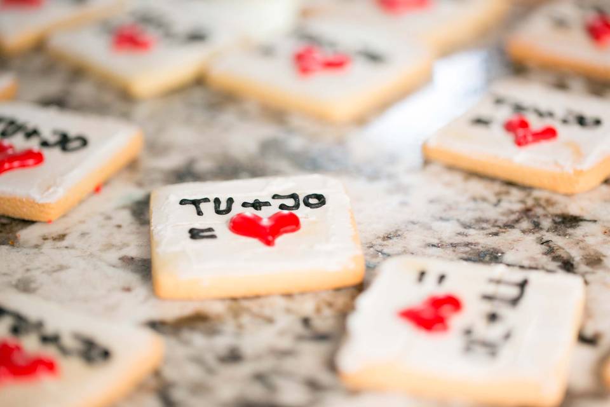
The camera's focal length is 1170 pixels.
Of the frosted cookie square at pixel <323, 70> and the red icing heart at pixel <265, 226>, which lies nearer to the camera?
red icing heart
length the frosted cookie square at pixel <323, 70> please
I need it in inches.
3.3
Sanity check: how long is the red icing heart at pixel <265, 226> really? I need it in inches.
0.8
